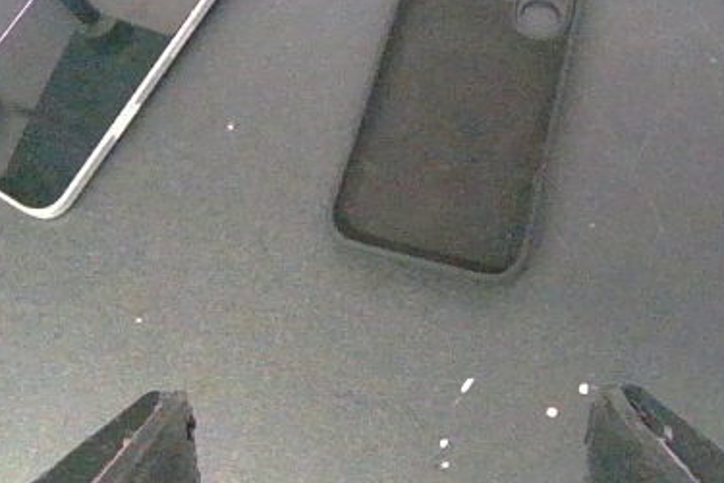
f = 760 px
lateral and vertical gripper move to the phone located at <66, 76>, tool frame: left by 135 mm, down by 33 mm
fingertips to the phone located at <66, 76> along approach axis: 227 mm
